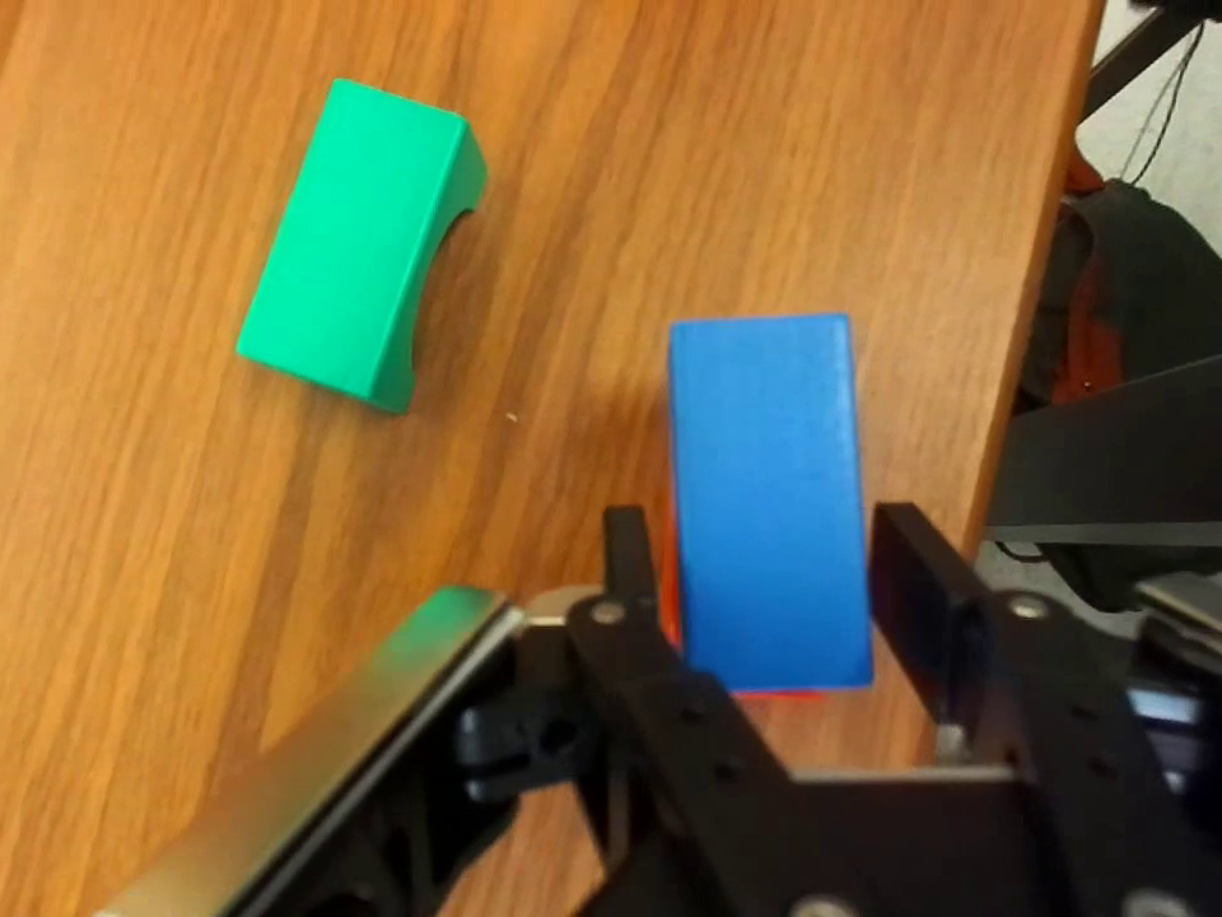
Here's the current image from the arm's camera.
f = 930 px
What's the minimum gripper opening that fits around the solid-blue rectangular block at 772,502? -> Looks like 3.1 centimeters.
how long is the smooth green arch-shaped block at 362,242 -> Roughly 6.1 centimeters at its longest.
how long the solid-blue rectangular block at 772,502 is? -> It comes to about 6.1 centimeters.
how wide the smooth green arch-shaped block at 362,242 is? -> 3.1 centimeters
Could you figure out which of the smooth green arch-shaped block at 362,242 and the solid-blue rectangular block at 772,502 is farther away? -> I'd go with the smooth green arch-shaped block.
